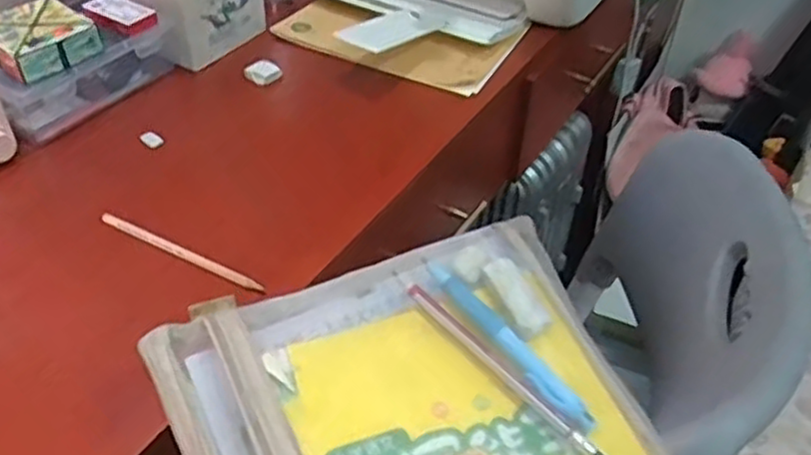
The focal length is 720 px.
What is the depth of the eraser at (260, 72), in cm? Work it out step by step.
Opposite edges: (243, 72), (282, 72)
Actual size parallel to the image plane ≈ 4.2 cm
Size in pixels = 282 - 243 = 39 px
Depth = focal length * actual size / size in pixels = 720 * 4.2 / 39 = 77.5 cm
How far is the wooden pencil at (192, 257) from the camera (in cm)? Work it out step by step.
Opposite edges: (101, 215), (264, 291)
Actual size parallel to the image plane ≈ 14.2 cm
Size in pixels = sqrt((264 - 101)^2 + (291 - 215)^2) = 180 px
Depth = focal length * actual size / size in pixels = 720 * 14.2 / 180 = 56.8 cm
